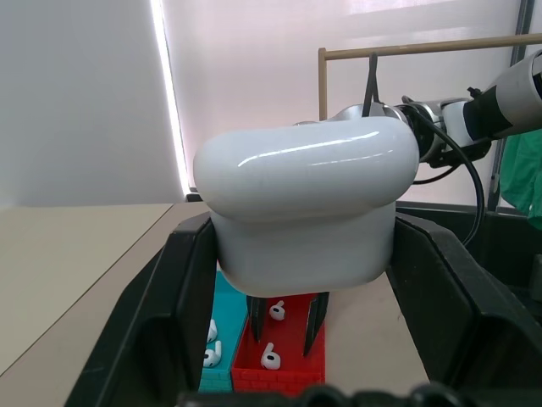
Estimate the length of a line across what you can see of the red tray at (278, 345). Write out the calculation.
Real size ≈ 7.3 cm
Opposite edges: (240, 345), (323, 345)
Apparent size = 323 − 240 = 83 px
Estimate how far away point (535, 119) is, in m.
0.295
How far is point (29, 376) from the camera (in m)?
0.301
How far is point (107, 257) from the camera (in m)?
0.513
